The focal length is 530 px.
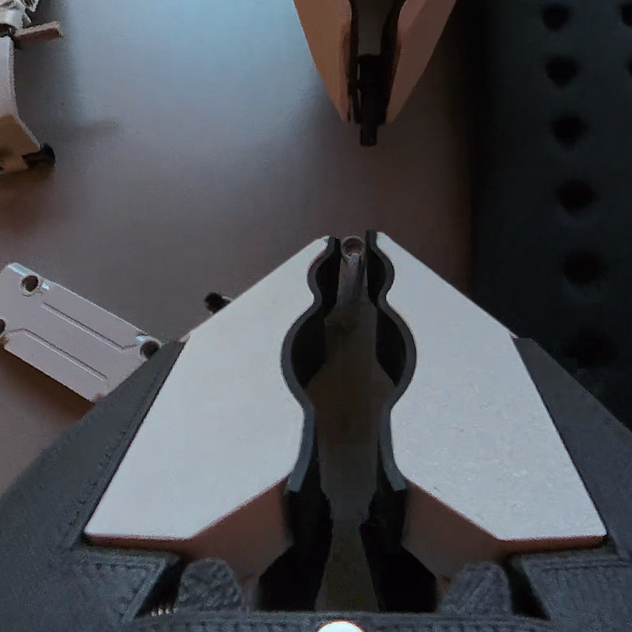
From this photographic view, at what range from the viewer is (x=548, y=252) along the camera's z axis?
5.27 inches

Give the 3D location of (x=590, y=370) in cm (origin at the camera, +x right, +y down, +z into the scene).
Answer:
(6.7, 1.3, 12.4)

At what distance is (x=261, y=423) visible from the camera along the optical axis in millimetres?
81

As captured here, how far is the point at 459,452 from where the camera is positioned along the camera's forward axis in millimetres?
74

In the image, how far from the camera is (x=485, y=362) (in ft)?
0.29

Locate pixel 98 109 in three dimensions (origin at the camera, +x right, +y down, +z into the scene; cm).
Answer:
(-8.0, -7.8, 20.3)

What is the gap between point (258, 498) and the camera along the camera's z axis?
7.1 centimetres

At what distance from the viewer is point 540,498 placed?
6.8 cm

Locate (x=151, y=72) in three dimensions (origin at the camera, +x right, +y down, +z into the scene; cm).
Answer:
(-6.2, -9.4, 20.4)

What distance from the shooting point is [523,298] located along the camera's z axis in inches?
5.23

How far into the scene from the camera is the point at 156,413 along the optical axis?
0.09m

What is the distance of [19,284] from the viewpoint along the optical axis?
0.18m
